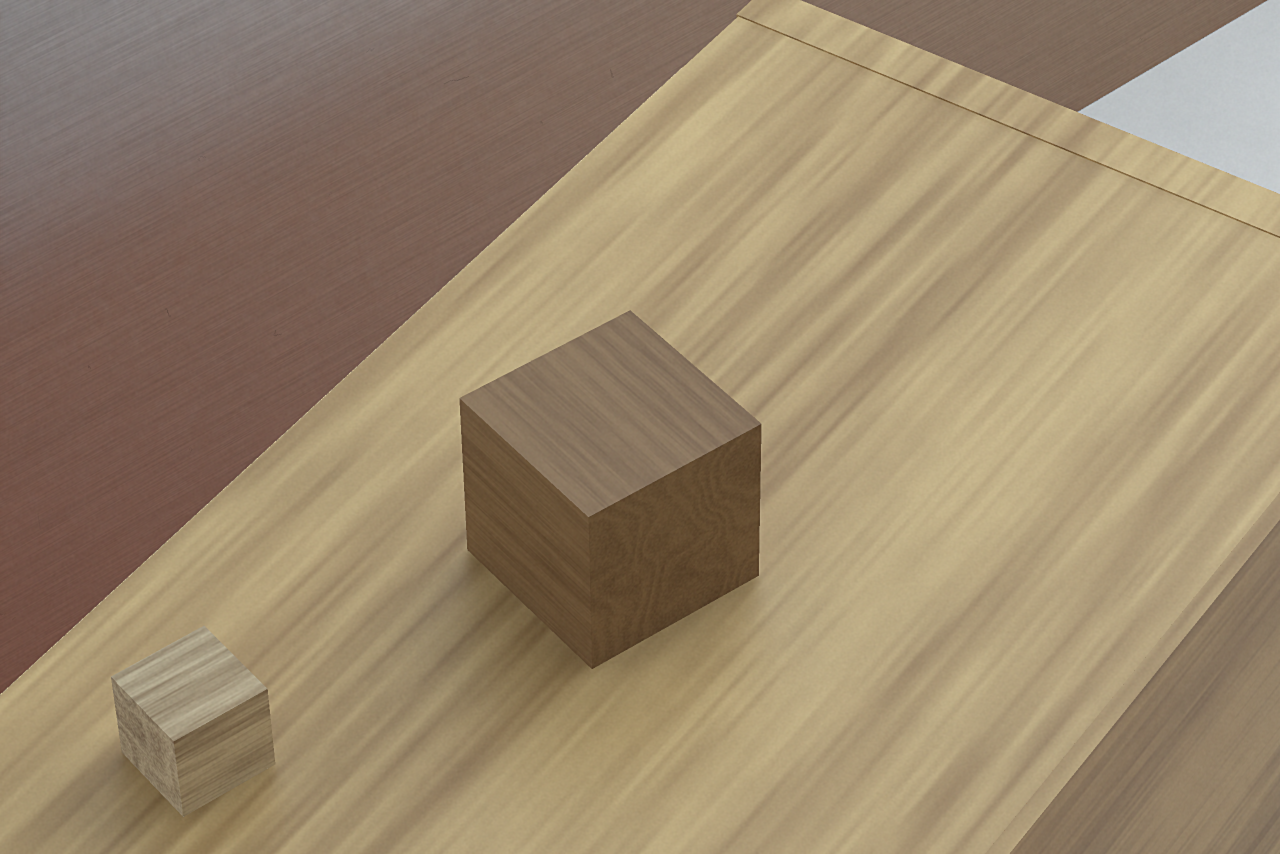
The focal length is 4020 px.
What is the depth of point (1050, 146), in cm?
95.9
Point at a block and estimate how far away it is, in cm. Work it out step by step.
Position in the image: (193, 720)
Opposite edges: (155, 652), (233, 787)
Apparent span = sqrt((233 - 155)^2 + (787 - 652)^2) = 156 px
True span: about 3.2 cm
Distance from the camera = focal length * true span / apparent span = 4020 * 3.2 / 156 = 82.5 cm
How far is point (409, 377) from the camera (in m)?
0.901
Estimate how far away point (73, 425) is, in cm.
139.4
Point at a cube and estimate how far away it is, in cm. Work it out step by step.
Position in the image: (611, 487)
Opposite edges: (541, 356), (686, 615)
Apparent span = sqrt((686 - 541)^2 + (615 - 356)^2) = 297 px
True span: about 6.2 cm
Distance from the camera = focal length * true span / apparent span = 4020 * 6.2 / 297 = 83.9 cm
